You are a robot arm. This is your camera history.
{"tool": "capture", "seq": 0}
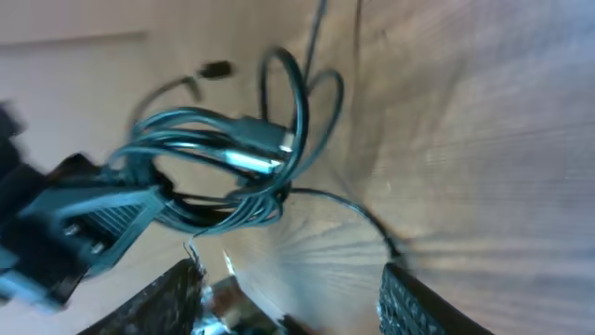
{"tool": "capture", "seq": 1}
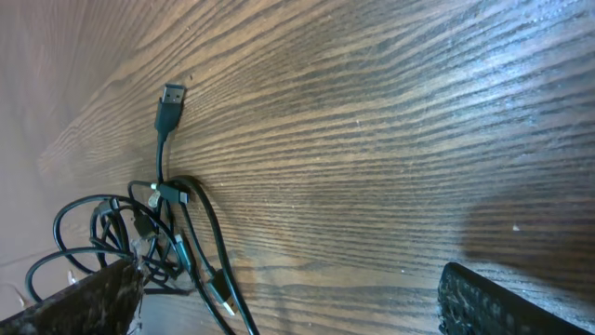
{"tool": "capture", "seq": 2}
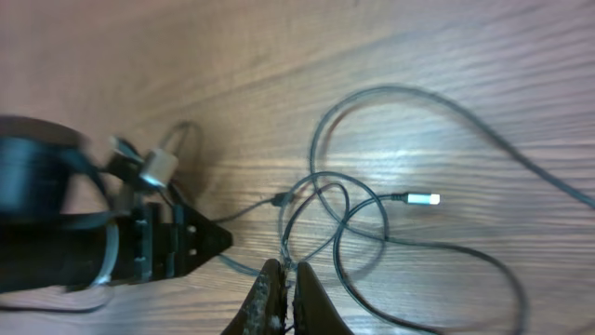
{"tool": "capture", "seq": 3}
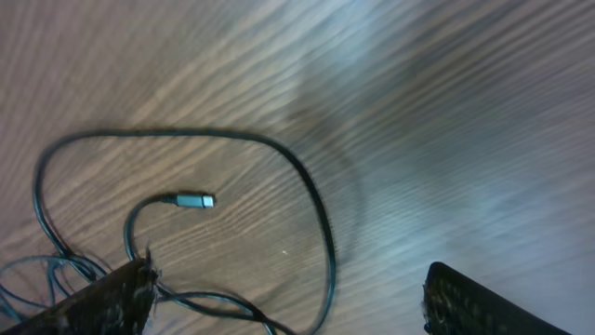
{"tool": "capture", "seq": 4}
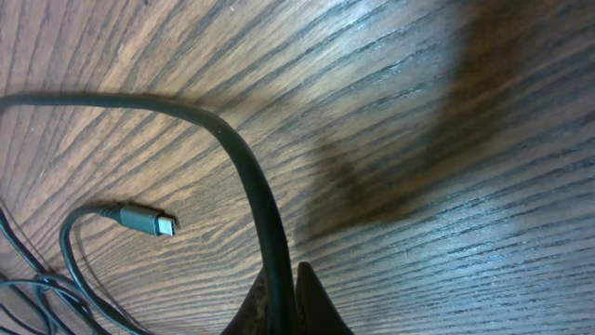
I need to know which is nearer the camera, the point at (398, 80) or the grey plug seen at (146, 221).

point at (398, 80)

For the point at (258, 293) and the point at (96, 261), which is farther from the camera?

point at (96, 261)

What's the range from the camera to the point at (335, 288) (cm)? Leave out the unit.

11.4

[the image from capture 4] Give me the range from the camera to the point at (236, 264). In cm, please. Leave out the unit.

13.2

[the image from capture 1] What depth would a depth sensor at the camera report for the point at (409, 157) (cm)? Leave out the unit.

11.1

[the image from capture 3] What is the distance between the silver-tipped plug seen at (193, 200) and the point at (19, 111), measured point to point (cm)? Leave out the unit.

15.9

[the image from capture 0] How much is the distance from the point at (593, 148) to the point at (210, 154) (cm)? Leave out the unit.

16.5

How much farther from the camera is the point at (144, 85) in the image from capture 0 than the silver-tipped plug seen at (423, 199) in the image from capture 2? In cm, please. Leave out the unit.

53.3

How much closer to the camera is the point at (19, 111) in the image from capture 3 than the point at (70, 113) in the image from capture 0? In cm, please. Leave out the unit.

49.5

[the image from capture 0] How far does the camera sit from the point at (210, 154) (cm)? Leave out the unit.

16.5

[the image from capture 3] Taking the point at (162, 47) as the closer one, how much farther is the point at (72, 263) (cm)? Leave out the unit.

12.1

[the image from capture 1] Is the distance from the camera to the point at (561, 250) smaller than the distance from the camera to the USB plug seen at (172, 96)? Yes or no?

Yes

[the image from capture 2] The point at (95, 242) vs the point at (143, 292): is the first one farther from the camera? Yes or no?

No

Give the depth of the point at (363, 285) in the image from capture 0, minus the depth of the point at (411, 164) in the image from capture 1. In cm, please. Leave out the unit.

16.5

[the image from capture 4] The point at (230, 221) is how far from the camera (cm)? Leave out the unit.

12.0

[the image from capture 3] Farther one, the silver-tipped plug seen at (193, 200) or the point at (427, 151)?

silver-tipped plug seen at (193, 200)

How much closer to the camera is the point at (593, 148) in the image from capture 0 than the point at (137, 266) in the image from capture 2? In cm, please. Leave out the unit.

15.0

